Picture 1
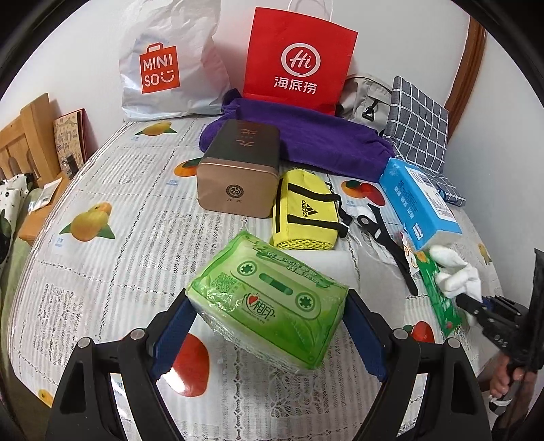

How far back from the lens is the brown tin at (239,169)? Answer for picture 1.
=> 18.5 cm from the camera.
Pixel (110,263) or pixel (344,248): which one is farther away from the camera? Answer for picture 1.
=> I'd go with pixel (344,248).
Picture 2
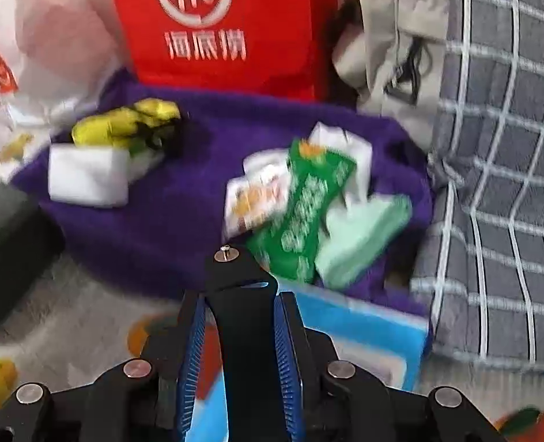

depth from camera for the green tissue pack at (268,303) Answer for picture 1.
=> I'd estimate 9.2 cm.
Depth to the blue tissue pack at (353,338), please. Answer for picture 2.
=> The depth is 15.7 cm.
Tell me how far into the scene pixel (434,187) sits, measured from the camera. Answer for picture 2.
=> Maybe 25.3 cm.
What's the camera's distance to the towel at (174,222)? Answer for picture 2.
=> It's 28.6 cm away.
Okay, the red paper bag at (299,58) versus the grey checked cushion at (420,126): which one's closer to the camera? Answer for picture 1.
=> The red paper bag is nearer the lens.
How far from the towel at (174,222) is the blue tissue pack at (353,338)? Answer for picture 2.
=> The distance is about 18.3 cm.
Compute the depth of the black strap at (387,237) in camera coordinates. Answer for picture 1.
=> Around 23.0 cm.
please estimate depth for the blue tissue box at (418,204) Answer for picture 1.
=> Somewhere near 23.6 cm.
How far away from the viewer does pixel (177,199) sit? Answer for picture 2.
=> The camera is 30.3 cm from pixel (177,199).
